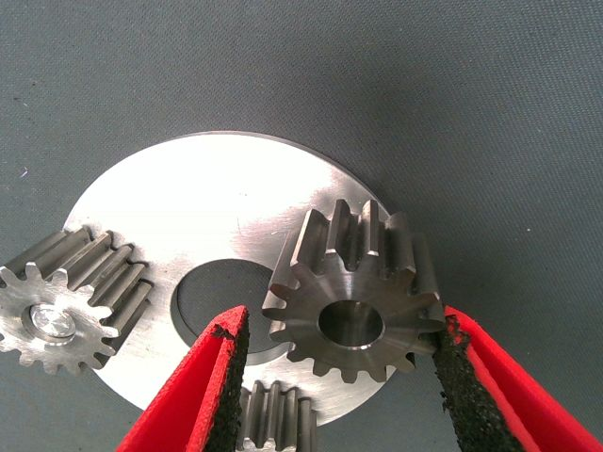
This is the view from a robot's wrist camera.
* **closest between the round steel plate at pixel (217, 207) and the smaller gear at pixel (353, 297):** the smaller gear
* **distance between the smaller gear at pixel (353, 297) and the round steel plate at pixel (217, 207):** 0.057 m
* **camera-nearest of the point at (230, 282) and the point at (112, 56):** the point at (112, 56)
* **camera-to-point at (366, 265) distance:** 0.077 m
